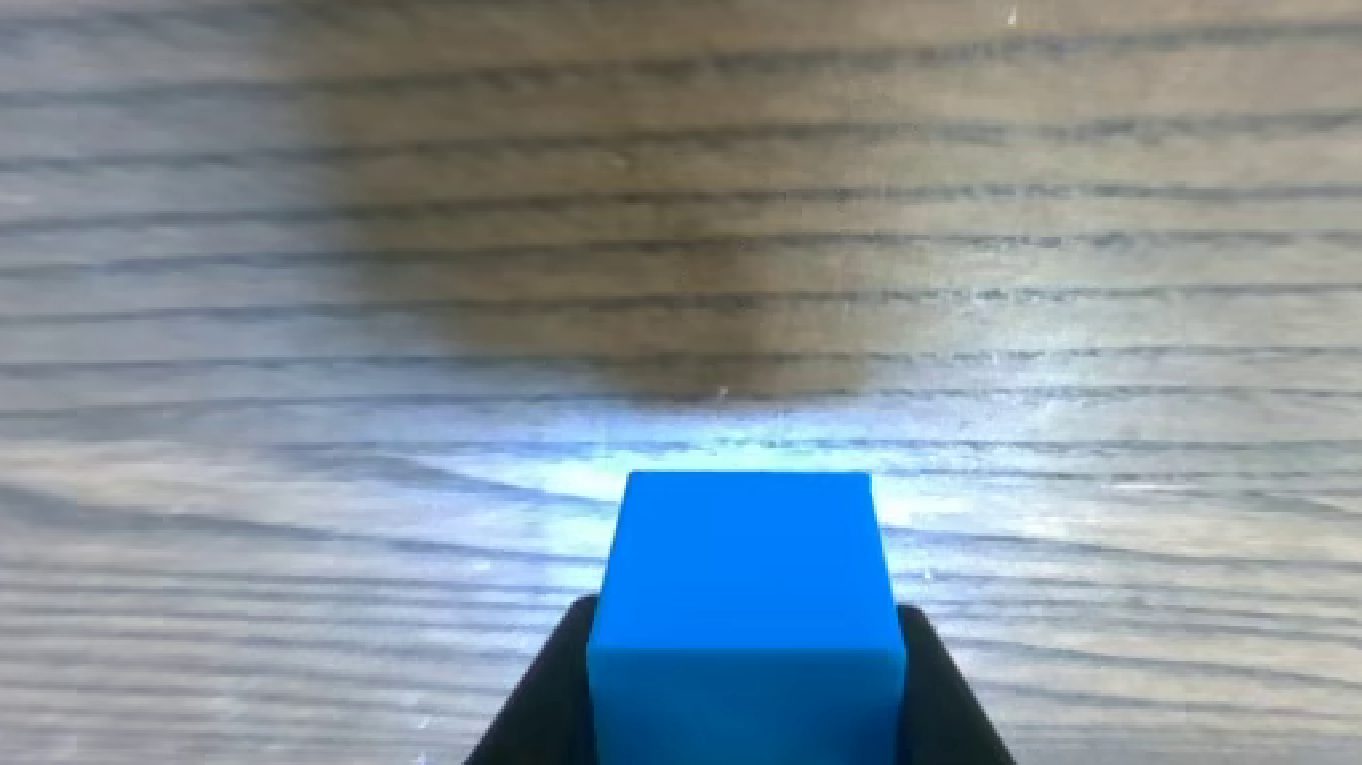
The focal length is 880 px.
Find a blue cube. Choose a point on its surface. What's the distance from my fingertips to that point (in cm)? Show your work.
Where the fingertips would meet: pixel (758, 653), depth ≈ 9.9 cm
Blue cube: pixel (744, 646), depth ≈ 7.6 cm
Forward = object depth - fingertip depth = 7.6 - 9.9 = -2.3 cm
Right of the fingertips ≈ -0.1 cm
Down from the fingertips ≈ -0.8 cm
Straight-line distance = √(forward² + right² + down²) = √((-2.3)² + (-0.1)² + (-0.8)²) = 2.4 cm
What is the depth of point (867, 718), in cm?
7.8
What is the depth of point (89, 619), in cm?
13.9
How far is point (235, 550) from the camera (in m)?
0.135
